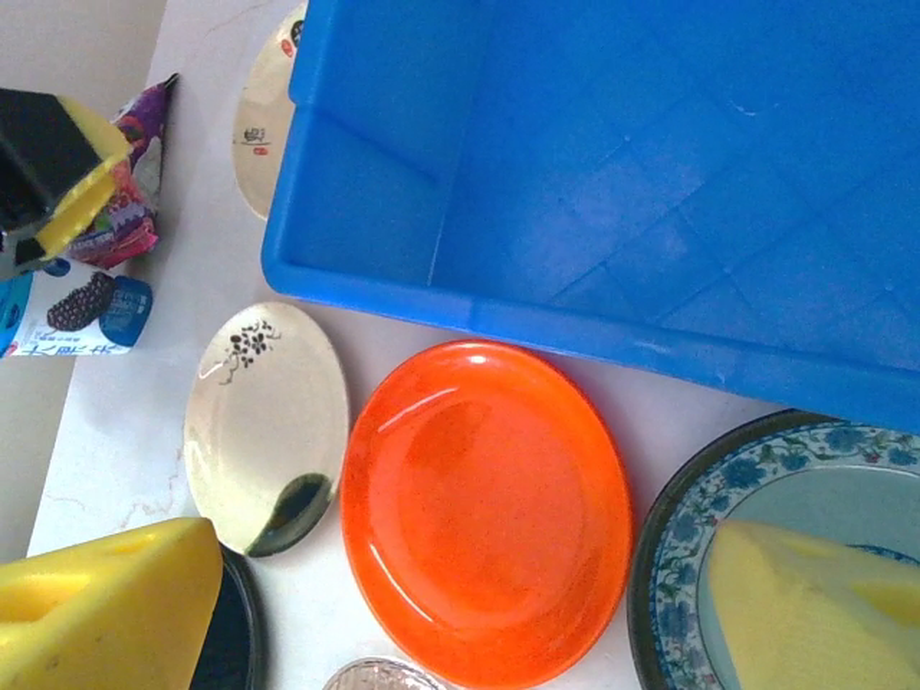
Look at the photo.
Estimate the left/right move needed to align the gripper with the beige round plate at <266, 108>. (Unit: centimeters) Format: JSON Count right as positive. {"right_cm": -13.7}
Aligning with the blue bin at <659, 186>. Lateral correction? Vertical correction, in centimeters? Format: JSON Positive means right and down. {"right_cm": 8.0, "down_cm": -2.6}
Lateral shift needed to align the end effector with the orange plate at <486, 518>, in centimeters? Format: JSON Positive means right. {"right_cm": 1.1}
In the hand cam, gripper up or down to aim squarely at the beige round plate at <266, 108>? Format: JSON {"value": "up"}
